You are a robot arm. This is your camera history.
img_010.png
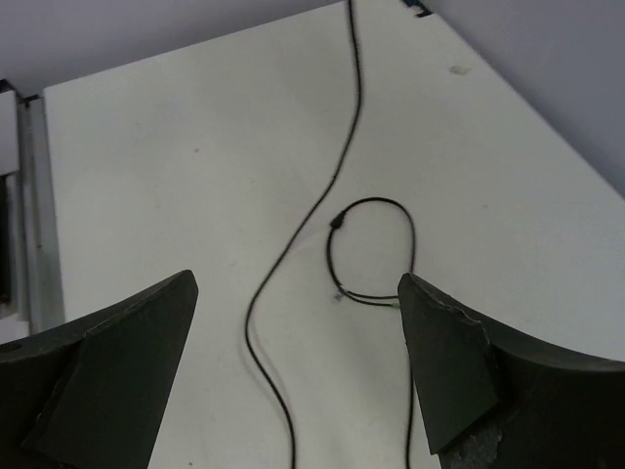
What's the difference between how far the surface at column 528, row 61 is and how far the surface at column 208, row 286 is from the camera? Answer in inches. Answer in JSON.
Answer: {"answer_in": 4.2}
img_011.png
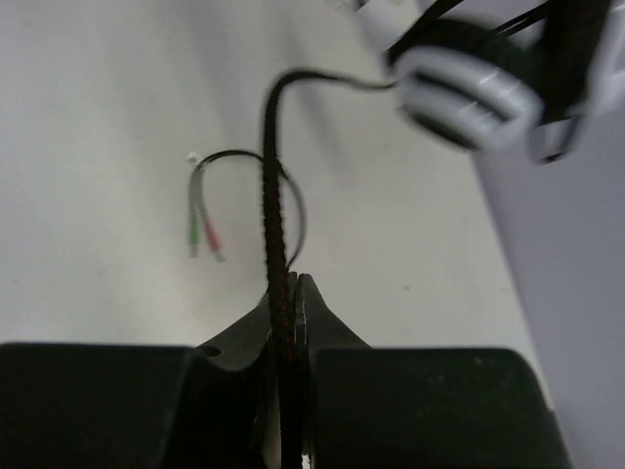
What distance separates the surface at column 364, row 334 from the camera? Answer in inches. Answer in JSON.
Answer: {"answer_in": 19.4}
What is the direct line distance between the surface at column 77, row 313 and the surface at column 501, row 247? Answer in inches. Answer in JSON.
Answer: {"answer_in": 23.7}
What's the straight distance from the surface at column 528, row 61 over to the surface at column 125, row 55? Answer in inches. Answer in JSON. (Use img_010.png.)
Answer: {"answer_in": 26.5}
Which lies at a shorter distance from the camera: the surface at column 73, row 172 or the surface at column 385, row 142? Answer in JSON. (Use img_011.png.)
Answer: {"answer": "surface at column 73, row 172"}
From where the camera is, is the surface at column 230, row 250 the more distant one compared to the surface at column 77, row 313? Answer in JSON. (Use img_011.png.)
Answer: {"answer": true}
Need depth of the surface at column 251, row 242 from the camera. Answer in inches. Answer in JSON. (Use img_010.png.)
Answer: {"answer_in": 19.1}
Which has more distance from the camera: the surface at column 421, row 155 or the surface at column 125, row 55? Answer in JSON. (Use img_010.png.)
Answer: {"answer": "surface at column 125, row 55"}
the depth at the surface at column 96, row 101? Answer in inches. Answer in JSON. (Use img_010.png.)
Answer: {"answer_in": 24.6}
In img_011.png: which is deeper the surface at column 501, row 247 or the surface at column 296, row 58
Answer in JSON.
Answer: {"answer": "surface at column 501, row 247"}
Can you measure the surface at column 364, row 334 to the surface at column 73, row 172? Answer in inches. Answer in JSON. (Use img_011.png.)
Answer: {"answer_in": 14.7}
